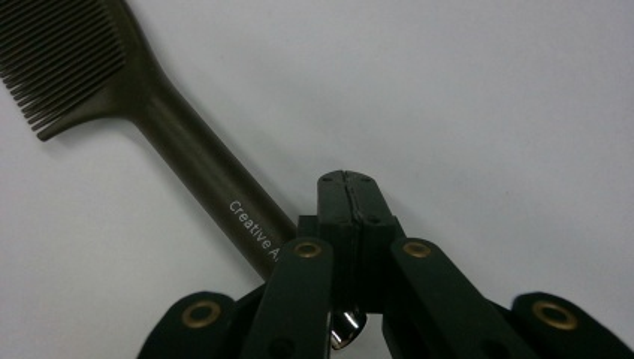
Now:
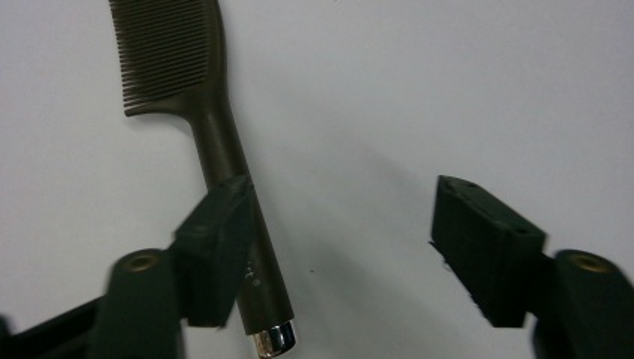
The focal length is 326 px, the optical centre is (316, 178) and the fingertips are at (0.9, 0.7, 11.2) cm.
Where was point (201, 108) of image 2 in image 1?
[138, 95]
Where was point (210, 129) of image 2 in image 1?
[161, 114]
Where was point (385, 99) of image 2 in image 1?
[379, 85]
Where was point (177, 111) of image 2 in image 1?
[107, 112]
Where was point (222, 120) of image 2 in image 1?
[170, 100]
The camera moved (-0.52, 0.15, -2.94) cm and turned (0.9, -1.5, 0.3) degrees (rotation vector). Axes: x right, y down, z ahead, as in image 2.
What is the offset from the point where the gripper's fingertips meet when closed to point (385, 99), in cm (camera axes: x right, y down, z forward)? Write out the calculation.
In image 1: (379, 85)
Lens distortion: small
Without the rotation = (379, 85) rotated by (-0.9, 1.5, -0.3) degrees = (387, 90)
Disparity in y = 90 − 99 = -9 px, too small to triangulate
Depth ≈ 17.0 cm
Right of the camera = (x − centre x) × depth ÷ focal length = (385 − 316) × 17.0 ÷ 326 = 3.6 cm
Down from the camera = (y − centre y) × depth ÷ focal length = (99 − 178) × 17.0 ÷ 326 = -4.1 cm
Offset = (right, down, depth) − fingertips = (3.6, -4.1, 17.0) − (0.9, 0.7, 11.2) = (2.7, -4.8, 5.8) cm
Is that point where the fingertips would close? no
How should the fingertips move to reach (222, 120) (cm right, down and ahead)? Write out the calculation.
In image 1: (170, 100)
Lens distortion: small
Without the rotation = (170, 100) rotated by (-0.9, 1.5, -0.3) degrees = (180, 107)
Disparity in x = 180 − 222 = -42 px
Pixels from centre = 180 − 316 = -136 px
Depth = (focal length × move right − pixels from centre × move ahead) ÷ disparity = (326 × (-0.52) − (-136) × (-2.94)) ÷ (-42) = (-169.52 − 399.84) ÷ (-42) = -569.36 ÷ (-42) = 13.6 cm
Right of the camera = (x − centre x) × depth ÷ focal length = (222 − 316) × 13.6 ÷ 326 = -3.9 cm
Down from the camera = (y − centre y) × depth ÷ focal length = (120 − 178) × 13.6 ÷ 326 = -2.4 cm
Offset = (right, down, depth) − fingertips = (-3.9, -2.4, 13.6) − (0.9, 0.7, 11.2) = (-4.8, -3.1, 2.4) cm
Is that point where the fingertips would close? no
